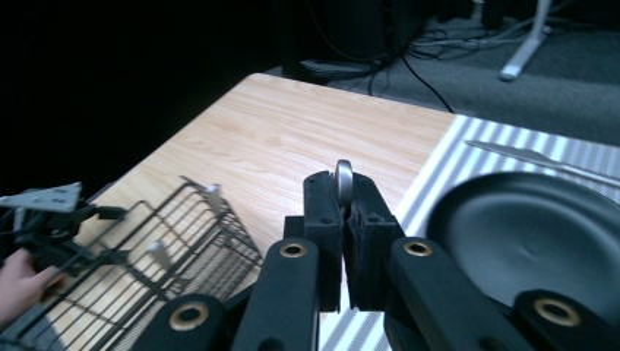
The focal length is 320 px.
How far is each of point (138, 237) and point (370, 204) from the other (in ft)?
1.71

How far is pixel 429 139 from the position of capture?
0.50 metres

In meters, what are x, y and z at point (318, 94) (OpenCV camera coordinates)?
(0.017, -0.165, 0.650)

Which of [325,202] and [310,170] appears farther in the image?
[310,170]

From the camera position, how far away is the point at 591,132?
117.8cm

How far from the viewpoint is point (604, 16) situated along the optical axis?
1.56 metres

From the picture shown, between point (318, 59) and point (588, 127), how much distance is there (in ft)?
4.19

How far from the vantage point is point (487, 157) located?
0.45m

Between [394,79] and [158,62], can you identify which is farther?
[394,79]

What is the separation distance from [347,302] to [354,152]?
240 millimetres

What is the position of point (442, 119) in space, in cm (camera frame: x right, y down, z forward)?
(21.8, -9.2, 52.1)

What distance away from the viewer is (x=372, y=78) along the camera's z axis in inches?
68.62

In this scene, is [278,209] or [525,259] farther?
[278,209]

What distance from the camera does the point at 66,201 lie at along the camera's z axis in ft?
1.36

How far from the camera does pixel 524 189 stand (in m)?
0.38

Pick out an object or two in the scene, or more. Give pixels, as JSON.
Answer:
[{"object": "caddy", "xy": [146, 269]}]

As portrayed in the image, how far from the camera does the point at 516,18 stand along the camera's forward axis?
177.7 cm

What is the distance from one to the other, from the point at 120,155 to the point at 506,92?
69.00 inches
